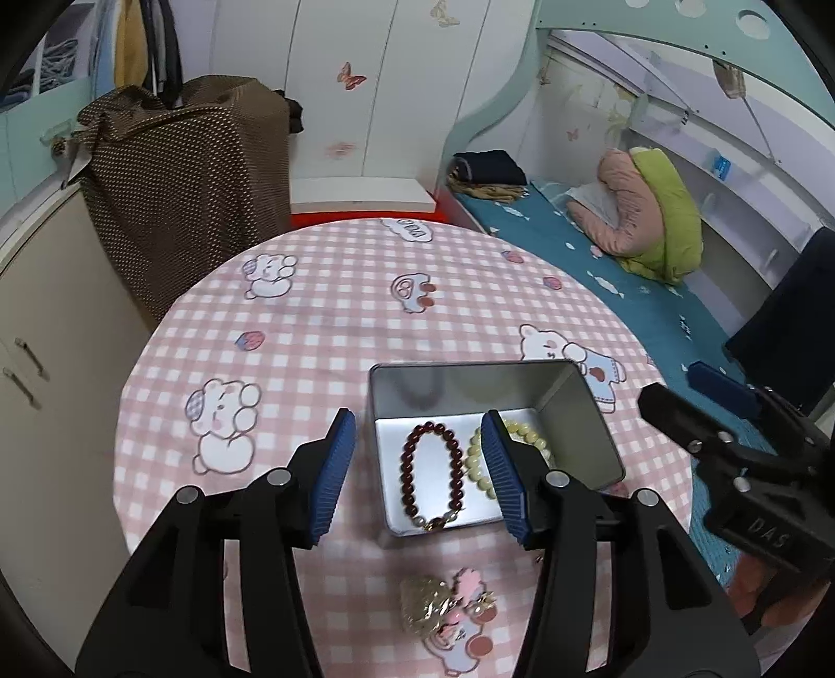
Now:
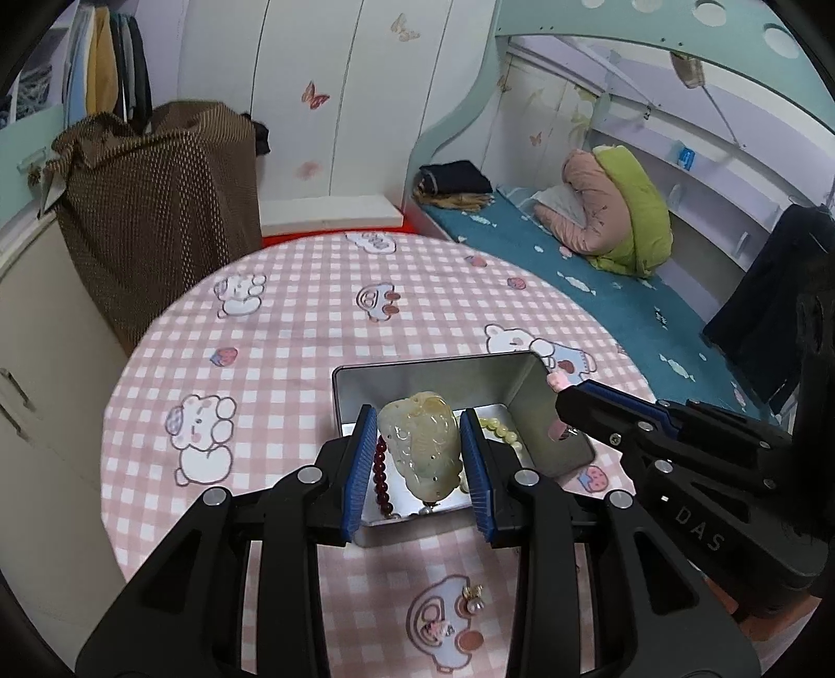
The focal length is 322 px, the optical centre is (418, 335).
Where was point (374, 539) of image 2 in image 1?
[397, 541]
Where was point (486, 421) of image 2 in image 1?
[517, 425]
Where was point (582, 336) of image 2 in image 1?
[614, 343]
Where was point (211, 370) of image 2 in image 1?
[236, 354]
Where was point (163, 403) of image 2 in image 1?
[184, 386]
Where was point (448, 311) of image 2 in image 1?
[484, 308]
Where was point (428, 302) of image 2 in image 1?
[464, 296]
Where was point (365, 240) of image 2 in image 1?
[401, 226]
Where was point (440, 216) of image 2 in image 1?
[472, 205]
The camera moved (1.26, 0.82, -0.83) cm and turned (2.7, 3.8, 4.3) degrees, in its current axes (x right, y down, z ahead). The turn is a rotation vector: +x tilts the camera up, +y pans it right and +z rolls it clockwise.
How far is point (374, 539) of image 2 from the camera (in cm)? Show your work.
Same point in image 1: (397, 541)
Lens distortion: too large to triangulate
Depth ≈ 14.8 cm
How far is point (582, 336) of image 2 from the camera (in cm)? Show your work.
Same point in image 1: (614, 343)
Lens distortion: too large to triangulate
Depth ≈ 36.3 cm
